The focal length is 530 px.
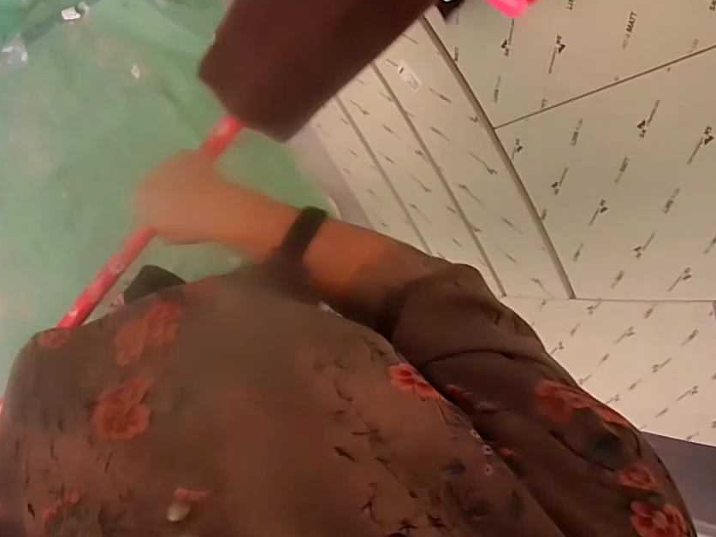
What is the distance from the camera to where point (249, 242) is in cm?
42.1

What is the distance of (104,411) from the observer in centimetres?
25.5

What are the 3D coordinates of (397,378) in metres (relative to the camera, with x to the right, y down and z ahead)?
(0.020, 0.054, 0.253)

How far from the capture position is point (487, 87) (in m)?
0.823

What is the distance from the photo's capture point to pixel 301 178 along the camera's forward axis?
1481 millimetres

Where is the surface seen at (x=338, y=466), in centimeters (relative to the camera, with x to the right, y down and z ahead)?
(-0.6, 8.4, 21.2)

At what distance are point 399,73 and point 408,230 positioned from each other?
1.431 feet

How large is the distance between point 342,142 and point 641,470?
1.218 metres

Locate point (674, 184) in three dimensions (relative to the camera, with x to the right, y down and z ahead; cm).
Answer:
(45.7, -9.9, 64.6)

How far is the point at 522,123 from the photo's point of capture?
0.817m

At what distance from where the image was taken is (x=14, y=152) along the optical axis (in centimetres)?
112.8

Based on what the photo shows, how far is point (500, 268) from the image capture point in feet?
3.589

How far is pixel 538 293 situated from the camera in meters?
1.041

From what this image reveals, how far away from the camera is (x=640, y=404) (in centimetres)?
96.8

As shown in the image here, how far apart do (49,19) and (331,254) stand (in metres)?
1.258
